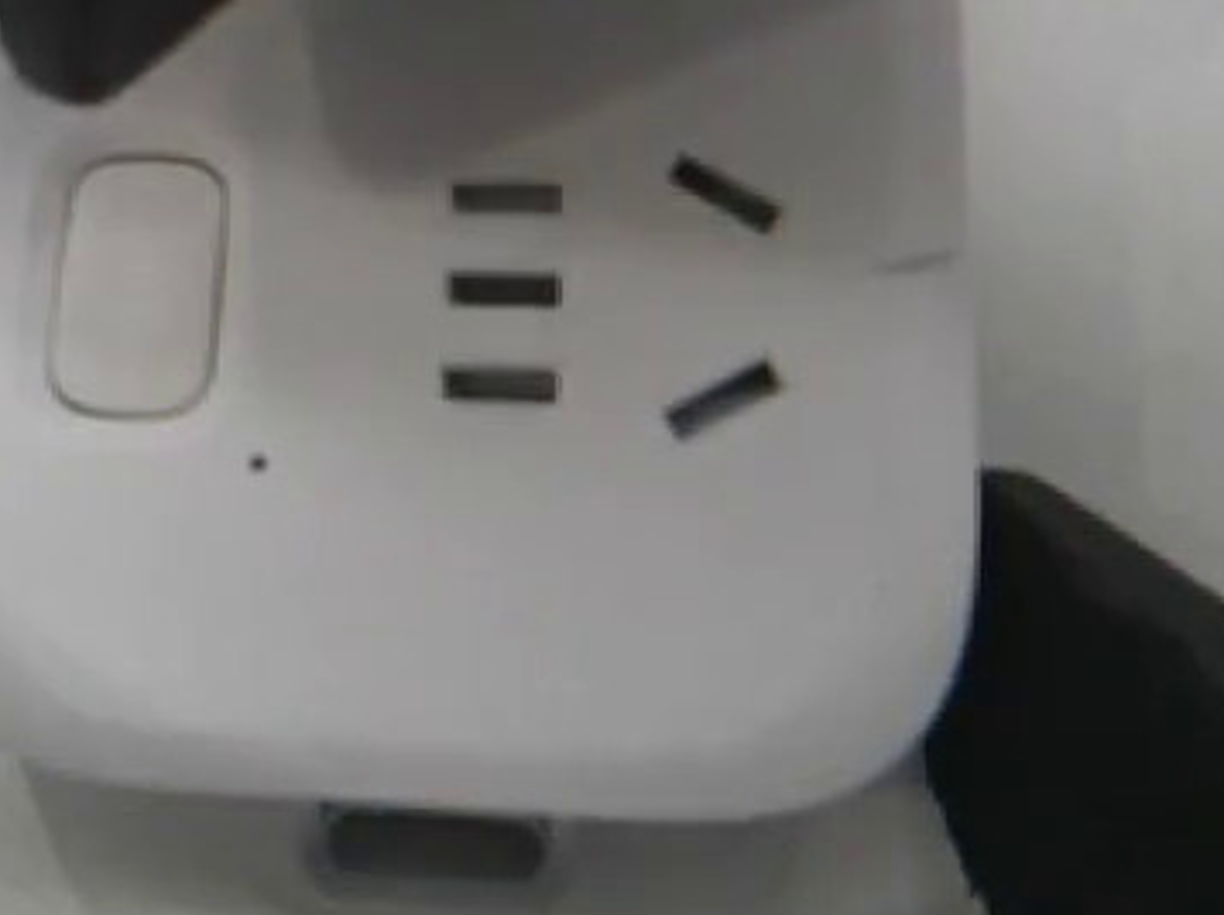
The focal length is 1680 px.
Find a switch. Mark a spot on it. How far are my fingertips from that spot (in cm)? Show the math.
Where the fingertips would meet: pixel (441, 668), depth: about 12.0 cm
Switch: pixel (145, 217), depth: about 11.7 cm
Ahead = object depth - fingertip depth = 11.7 - 12.0 = -0.3 cm
Right of the fingertips: about -2.1 cm
Down from the fingertips: about -3.2 cm
Straight-line distance = sqrt(ahead^2 + right^2 + down^2) = sqrt((-0.3)^2 + (-2.1)^2 + (-3.2)^2) = 3.8 cm
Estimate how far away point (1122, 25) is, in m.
0.144
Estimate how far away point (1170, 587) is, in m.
0.098
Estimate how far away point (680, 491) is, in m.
0.108
